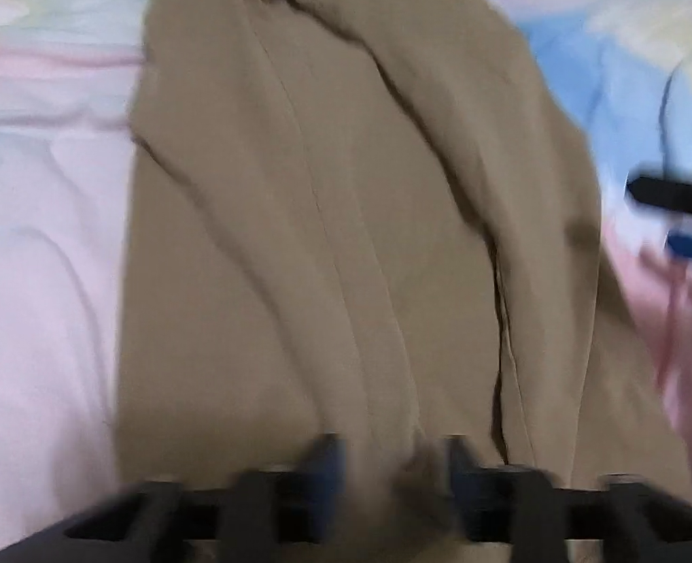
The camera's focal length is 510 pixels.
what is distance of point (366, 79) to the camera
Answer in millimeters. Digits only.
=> 265
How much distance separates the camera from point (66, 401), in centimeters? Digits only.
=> 16.5
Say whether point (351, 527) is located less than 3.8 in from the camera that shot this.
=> no
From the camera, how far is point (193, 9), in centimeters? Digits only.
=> 27.0
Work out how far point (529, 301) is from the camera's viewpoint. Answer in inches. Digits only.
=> 7.9
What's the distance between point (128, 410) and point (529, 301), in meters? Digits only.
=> 0.163
